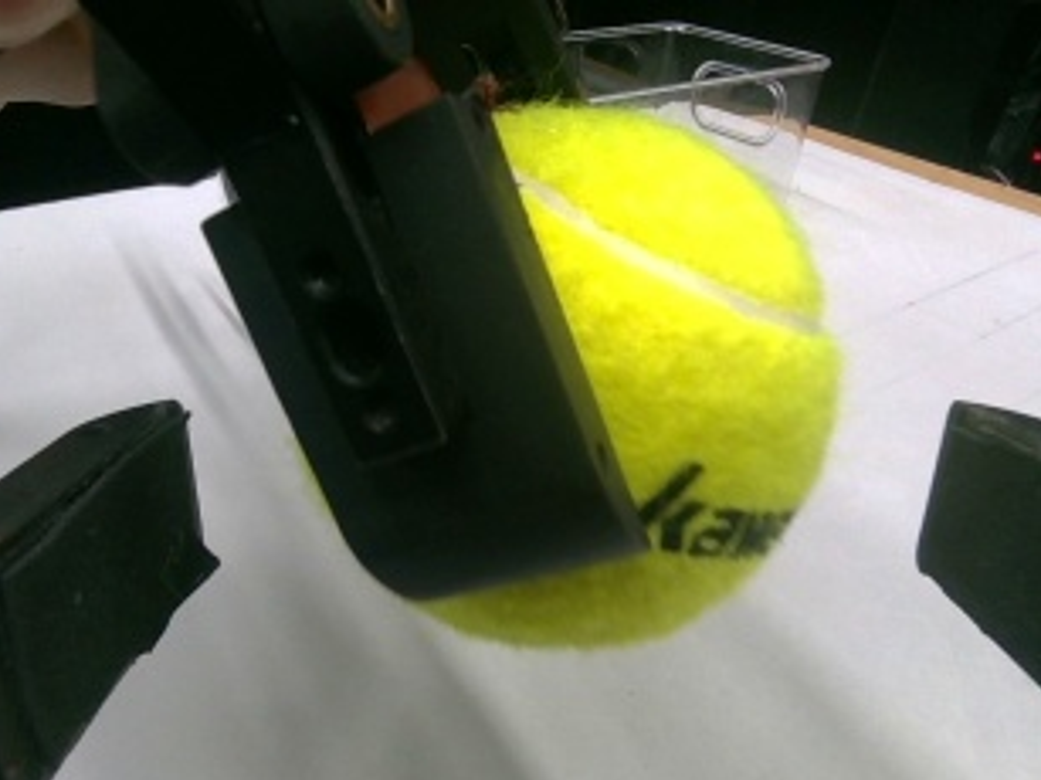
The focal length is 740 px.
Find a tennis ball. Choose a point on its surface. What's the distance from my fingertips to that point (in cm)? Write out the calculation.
Where the fingertips would meet: pixel (555, 449), depth ≈ 11.2 cm
Tennis ball: pixel (679, 266), depth ≈ 5.7 cm
Ahead = object depth - fingertip depth = 5.7 - 11.2 = -5.5 cm
Right of the fingertips ≈ 0.5 cm
Down from the fingertips ≈ -1.7 cm
Straight-line distance = √(ahead² + right² + down²) = √((-5.5)² + 0.5² + (-1.7)²) = 5.8 cm
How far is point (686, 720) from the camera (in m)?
0.149
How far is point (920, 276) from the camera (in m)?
0.319
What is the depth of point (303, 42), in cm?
3.9
